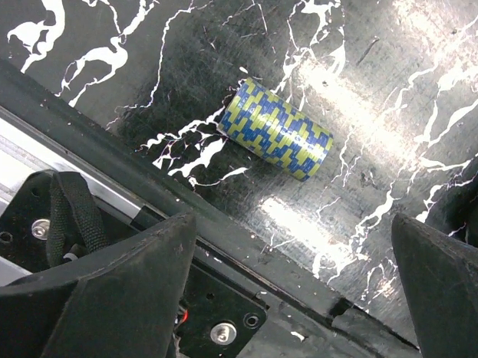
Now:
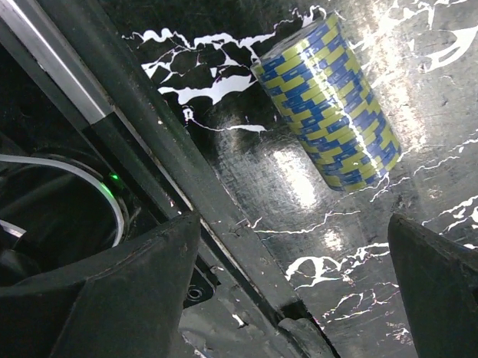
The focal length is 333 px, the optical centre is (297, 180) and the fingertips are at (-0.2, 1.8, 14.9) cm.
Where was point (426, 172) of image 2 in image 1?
[369, 147]
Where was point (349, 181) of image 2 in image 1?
[308, 167]
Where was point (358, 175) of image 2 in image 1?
[311, 161]
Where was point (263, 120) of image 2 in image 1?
[242, 163]
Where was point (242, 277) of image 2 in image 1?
[286, 296]
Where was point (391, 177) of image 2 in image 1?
[348, 162]
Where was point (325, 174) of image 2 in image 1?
[292, 172]
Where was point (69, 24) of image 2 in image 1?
[100, 162]
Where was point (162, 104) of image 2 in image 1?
[174, 184]
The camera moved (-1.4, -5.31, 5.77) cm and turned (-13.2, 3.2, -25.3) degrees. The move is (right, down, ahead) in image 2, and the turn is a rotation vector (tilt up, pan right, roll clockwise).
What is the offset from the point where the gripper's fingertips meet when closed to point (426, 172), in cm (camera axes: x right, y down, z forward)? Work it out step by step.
Match in image 1: (369, 147)
Lens distortion: small
Without the rotation = (369, 147) rotated by (13.2, -3.2, 25.3) degrees = (377, 101)
Parallax in y = 101 − 172 = -71 px
Pixels from centre = 101 − 180 = -79 px
Depth = (focal length × move down − pixels from centre × move ahead) ÷ parallax = (333 × (-5.31) − (-79) × 5.77) ÷ (-71) = (-1768.23 − (-455.83)) ÷ (-71) = -1312.4 ÷ (-71) = 18.5 cm
Right of the camera = (x − centre x) × depth ÷ focal length = (426 − 297) × 18.5 ÷ 333 = 7.2 cm
Down from the camera = (y − centre y) × depth ÷ focal length = (172 − 180) × 18.5 ÷ 333 = -0.4 cm
From the fingertips = (right, down, depth) − fingertips = (7.2, -0.4, 18.5) − (-0.2, 1.8, 14.9) = (7.4, -2.2, 3.6) cm
Between the fingers? no
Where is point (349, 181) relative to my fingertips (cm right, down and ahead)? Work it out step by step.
Match in image 1: (308, 167)
Lens distortion: small
Without the rotation = (308, 167) rotated by (13.2, -3.2, 25.3) degrees = (312, 93)
Parallax in y = 93 − 181 = -88 px
Pixels from centre = 93 − 180 = -87 px
Depth = (focal length × move down − pixels from centre × move ahead) ÷ parallax = (333 × (-5.31) − (-87) × 5.77) ÷ (-88) = (-1768.23 − (-501.99)) ÷ (-88) = -1266.24 ÷ (-88) = 14.4 cm
Right of the camera = (x − centre x) × depth ÷ focal length = (349 − 297) × 14.4 ÷ 333 = 2.2 cm
Down from the camera = (y − centre y) × depth ÷ focal length = (181 − 180) × 14.4 ÷ 333 = 0.0 cm
From the fingertips = (right, down, depth) − fingertips = (2.2, 0.0, 14.4) − (-0.2, 1.8, 14.9) = (2.4, -1.8, -0.5) cm
Between the fingers? maybe
